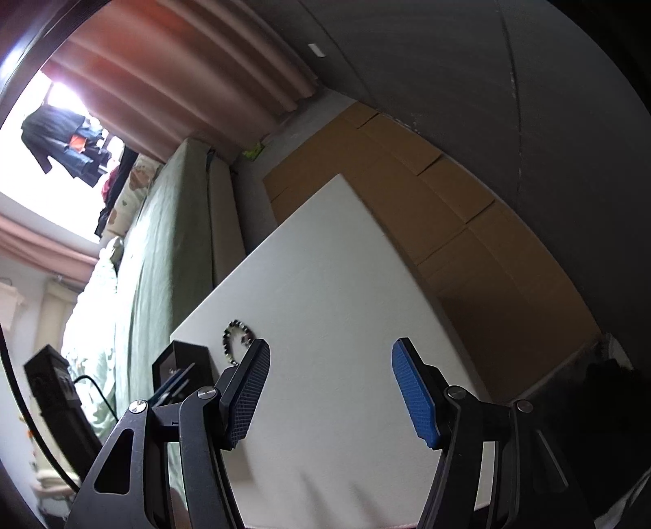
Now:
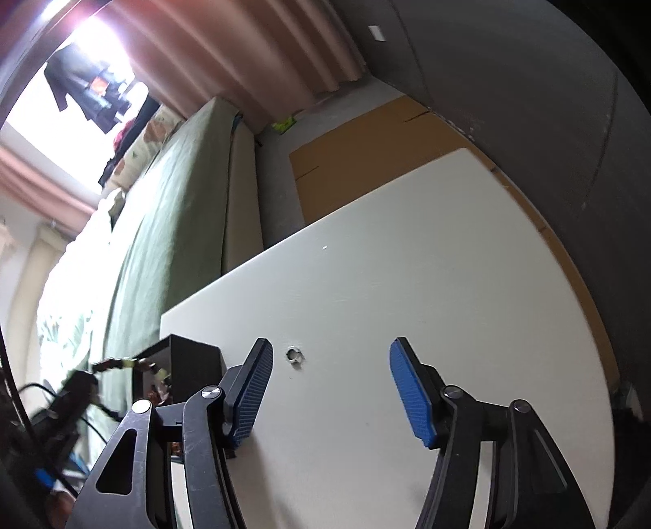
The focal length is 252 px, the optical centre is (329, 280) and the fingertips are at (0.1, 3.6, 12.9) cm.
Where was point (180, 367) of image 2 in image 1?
[184, 370]
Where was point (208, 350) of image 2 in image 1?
[200, 351]
